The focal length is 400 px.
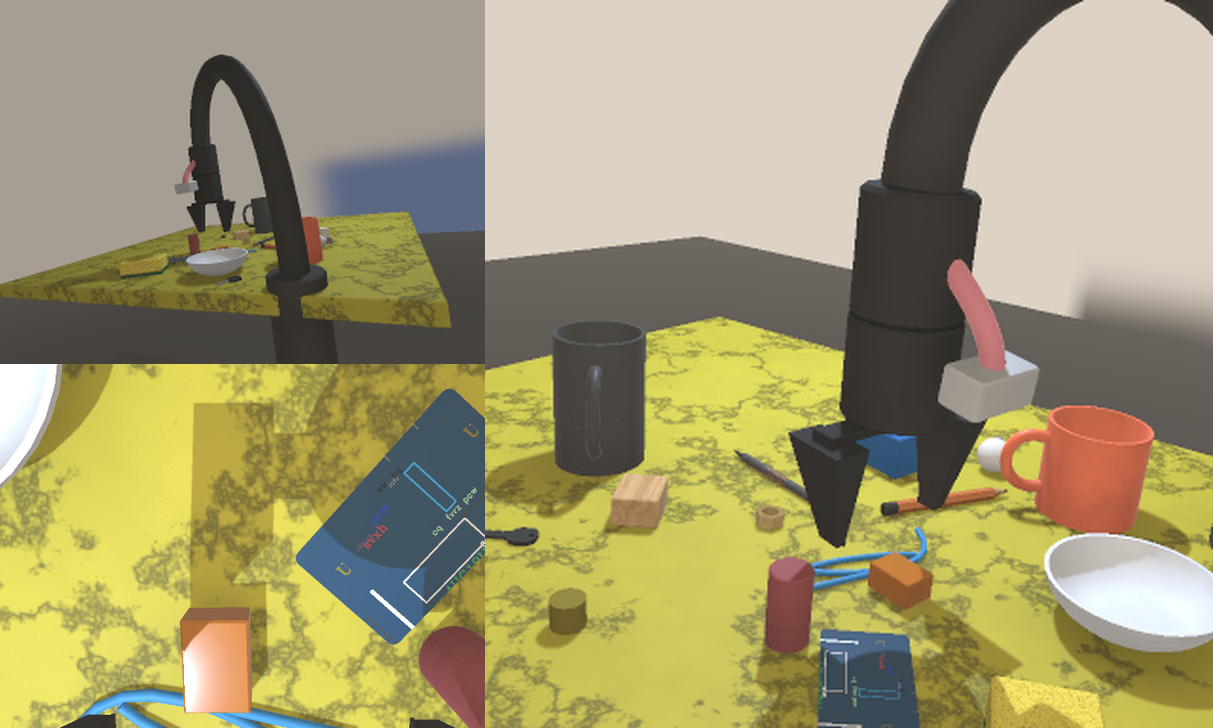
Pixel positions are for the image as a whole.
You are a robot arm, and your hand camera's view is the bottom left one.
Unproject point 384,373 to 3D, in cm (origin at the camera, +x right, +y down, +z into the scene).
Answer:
(5.3, -6.4, 14.6)

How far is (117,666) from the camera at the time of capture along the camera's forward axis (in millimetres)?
166

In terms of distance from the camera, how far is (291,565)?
0.515 ft

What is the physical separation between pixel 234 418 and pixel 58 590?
3.87 inches

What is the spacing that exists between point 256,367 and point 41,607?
0.127 metres

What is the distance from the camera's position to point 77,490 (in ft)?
0.520

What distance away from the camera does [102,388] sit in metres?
0.153

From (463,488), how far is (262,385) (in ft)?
0.281

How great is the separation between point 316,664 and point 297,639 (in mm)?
13

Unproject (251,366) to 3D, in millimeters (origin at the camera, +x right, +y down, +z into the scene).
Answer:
(3, -67, 149)

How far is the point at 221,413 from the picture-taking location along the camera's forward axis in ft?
0.498

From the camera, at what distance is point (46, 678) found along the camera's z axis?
0.169 m

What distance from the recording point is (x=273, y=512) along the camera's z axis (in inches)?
6.10

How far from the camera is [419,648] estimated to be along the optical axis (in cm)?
15.8
